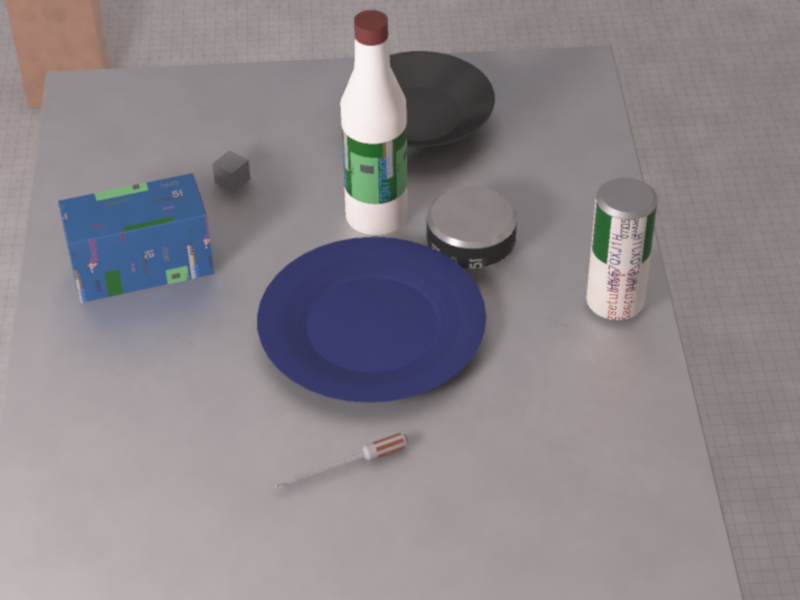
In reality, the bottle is six centimetres wide.
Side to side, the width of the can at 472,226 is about eight centimetres.
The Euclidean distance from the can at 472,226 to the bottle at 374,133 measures thirteen centimetres.
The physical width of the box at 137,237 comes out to thirteen centimetres.
